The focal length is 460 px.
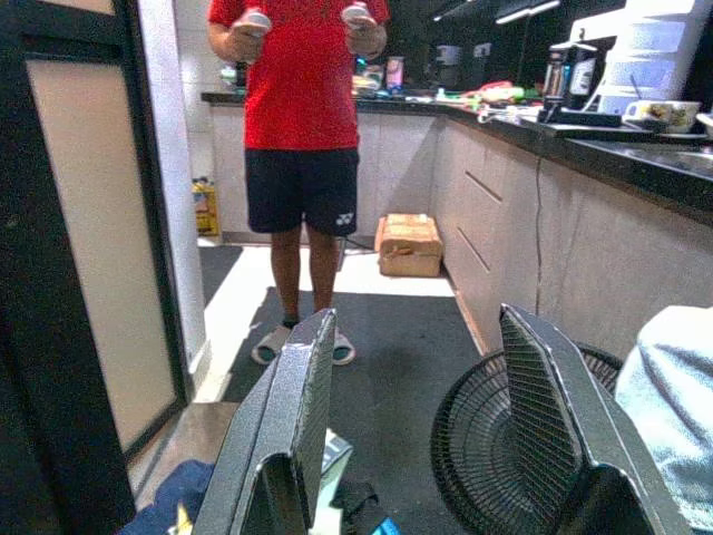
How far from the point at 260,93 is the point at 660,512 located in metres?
1.311

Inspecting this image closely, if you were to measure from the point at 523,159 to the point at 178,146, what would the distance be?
3.034 feet

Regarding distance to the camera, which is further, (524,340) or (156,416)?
(156,416)

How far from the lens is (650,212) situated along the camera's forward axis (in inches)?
29.53

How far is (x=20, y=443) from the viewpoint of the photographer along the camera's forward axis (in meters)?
0.357

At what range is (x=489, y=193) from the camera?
5.039 ft

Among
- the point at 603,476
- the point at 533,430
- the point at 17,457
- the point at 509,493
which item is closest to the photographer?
the point at 603,476

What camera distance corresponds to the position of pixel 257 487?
0.217ft

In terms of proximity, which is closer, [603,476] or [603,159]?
[603,476]

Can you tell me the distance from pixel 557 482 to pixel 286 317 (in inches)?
61.77

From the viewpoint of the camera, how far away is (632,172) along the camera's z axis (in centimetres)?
78.9

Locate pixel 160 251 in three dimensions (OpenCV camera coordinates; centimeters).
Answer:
(-49.3, -3.7, 111.0)

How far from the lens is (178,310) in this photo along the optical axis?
122.3 cm

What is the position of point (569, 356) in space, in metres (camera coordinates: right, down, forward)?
(0.038, 0.016, 0.083)

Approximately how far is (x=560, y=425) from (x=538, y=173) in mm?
1205

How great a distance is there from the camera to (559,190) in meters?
1.054

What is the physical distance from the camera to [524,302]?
4.068ft

